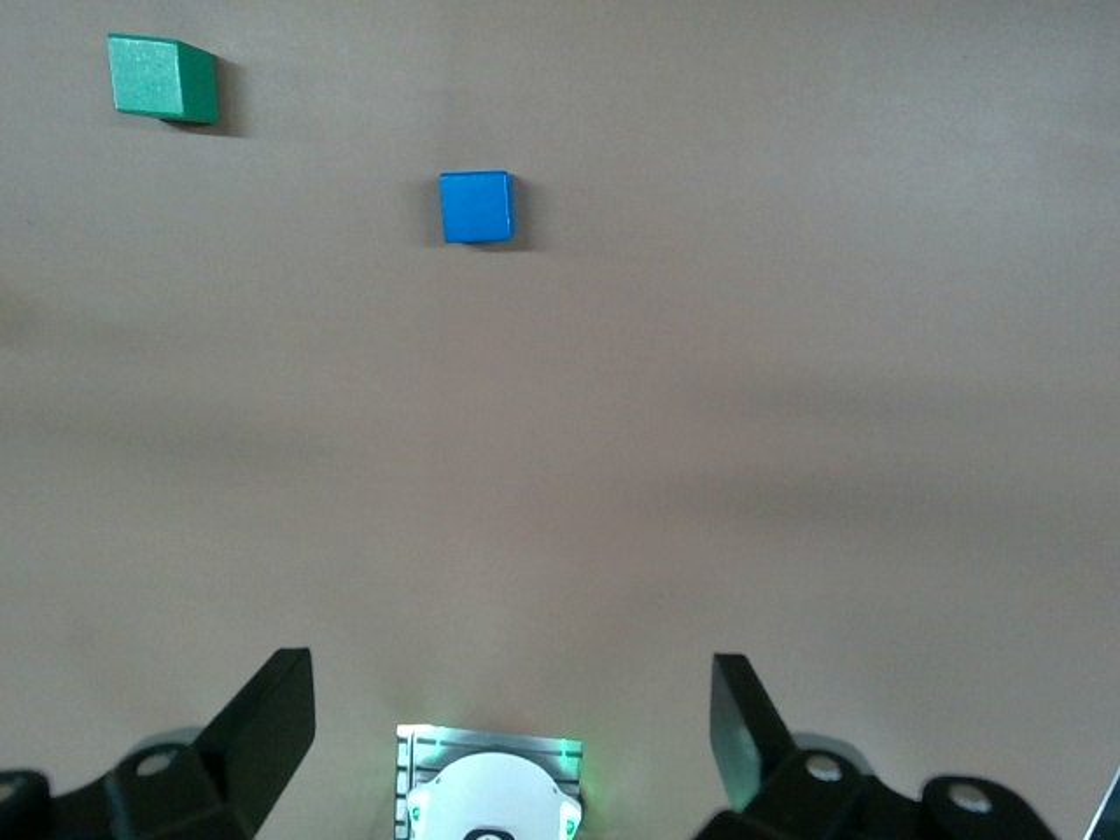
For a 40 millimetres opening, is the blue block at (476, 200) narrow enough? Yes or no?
no
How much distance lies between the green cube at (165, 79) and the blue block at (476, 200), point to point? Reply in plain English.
The actual distance between the green cube at (165, 79) and the blue block at (476, 200) is close to 230 millimetres.
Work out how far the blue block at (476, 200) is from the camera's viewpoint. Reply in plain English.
In this image, the depth of the blue block at (476, 200) is roughly 498 millimetres.
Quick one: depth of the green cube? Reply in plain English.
From the viewpoint of this photo, the green cube is 470 millimetres away.
